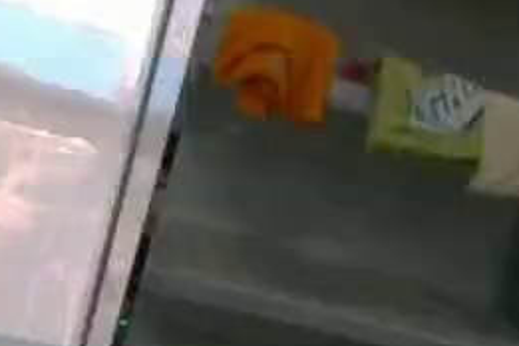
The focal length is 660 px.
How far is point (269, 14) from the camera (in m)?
0.980
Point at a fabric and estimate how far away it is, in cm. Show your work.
Pixel: (275, 64)
Edges: (220, 53), (332, 79)
Span in pixels = sqrt((332 - 220)**2 + (79 - 53)**2) = 115 px
True span ~ 17.9 cm
Distance from the camera = focal length * true span / span in pixels = 660 * 17.9 / 115 = 102.7 cm
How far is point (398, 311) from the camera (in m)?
1.245
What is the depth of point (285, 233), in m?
1.466
